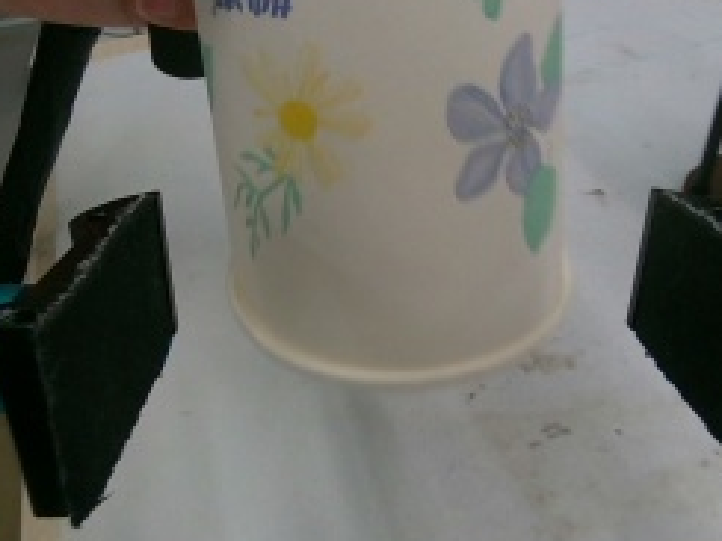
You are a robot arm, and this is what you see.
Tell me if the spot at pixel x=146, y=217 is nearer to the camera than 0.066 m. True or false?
false
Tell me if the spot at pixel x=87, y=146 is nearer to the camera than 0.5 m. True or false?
true
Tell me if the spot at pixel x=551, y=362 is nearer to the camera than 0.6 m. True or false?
true
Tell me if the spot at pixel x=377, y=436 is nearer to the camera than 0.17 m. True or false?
false
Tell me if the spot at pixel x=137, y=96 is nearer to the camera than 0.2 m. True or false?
false
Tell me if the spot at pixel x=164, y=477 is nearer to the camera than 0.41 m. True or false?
true
